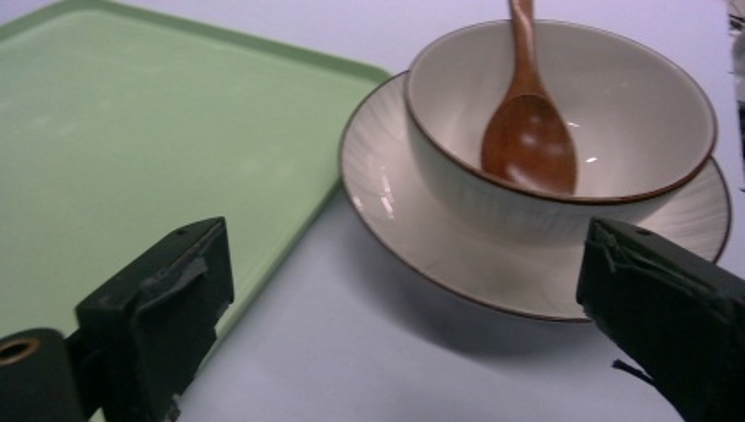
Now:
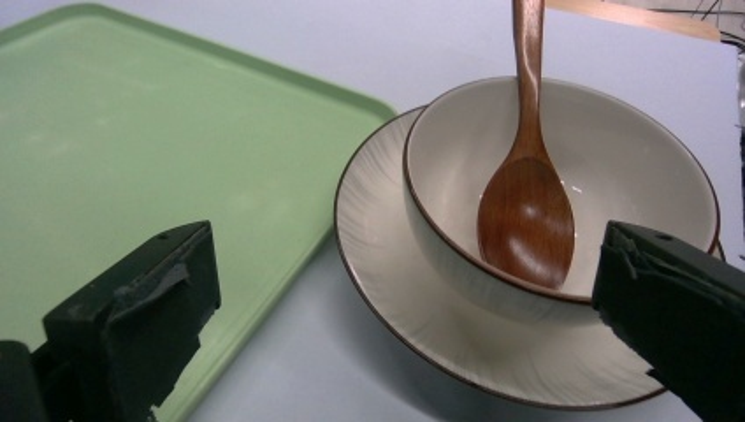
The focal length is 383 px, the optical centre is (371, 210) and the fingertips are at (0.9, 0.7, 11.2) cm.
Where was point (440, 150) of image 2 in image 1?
[439, 98]
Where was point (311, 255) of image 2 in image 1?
[319, 209]
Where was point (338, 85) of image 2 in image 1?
[332, 54]
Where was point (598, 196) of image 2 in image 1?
[596, 130]
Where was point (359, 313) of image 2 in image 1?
[367, 258]
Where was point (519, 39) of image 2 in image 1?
out of view
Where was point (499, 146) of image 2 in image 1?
[497, 89]
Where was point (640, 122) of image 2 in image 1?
[635, 51]
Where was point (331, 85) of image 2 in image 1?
[326, 55]
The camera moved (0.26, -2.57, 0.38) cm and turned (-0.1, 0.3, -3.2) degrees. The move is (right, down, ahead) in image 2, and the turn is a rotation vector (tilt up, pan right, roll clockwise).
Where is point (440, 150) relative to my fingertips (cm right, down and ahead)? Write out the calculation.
In image 1: (439, 98)
Lens distortion: small
Without the rotation = (439, 98) rotated by (0.1, -0.3, 3.2) degrees = (443, 101)
Parallax in y = 101 − 150 = -49 px
Pixels from centre = 101 − 210 = -109 px
Depth = (focal length × move down − pixels from centre × move ahead) / parallax = (383 × (-2.57) − (-109) × 0.38) / (-49) = (-984.31 − (-41.42)) / (-49) = -942.89 / (-49) = 19.2 cm
Right of the camera = (x − centre x) × depth / focal length = (440 − 371) × 19.2 / 383 = 3.5 cm
Down from the camera = (y − centre y) × depth / focal length = (150 − 210) × 19.2 / 383 = -3.0 cm
Offset = (right, down, depth) − fingertips = (3.5, -3.0, 19.2) − (0.9, 0.7, 11.2) = (2.6, -3.7, 8.0) cm
Between the fingers? no
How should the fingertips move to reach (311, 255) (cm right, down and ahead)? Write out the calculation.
In image 1: (319, 209)
Lens distortion: small
Without the rotation = (319, 209) rotated by (0.1, -0.3, 3.2) degrees = (317, 205)
Parallax in y = 205 − 255 = -50 px
Pixels from centre = 205 − 210 = -5 px
Depth = (focal length × move down − pixels from centre × move ahead) / parallax = (383 × (-2.57) − (-5) × 0.38) / (-50) = (-984.31 − (-1.9)) / (-50) = -982.41 / (-50) = 19.6 cm
Right of the camera = (x − centre x) × depth / focal length = (311 − 371) × 19.6 / 383 = -3.1 cm
Down from the camera = (y − centre y) × depth / focal length = (255 − 210) × 19.6 / 383 = 2.3 cm
Offset = (right, down, depth) − fingertips = (-3.1, 2.3, 19.6) − (0.9, 0.7, 11.2) = (-4.0, 1.6, 8.4) cm
Between the fingers? no
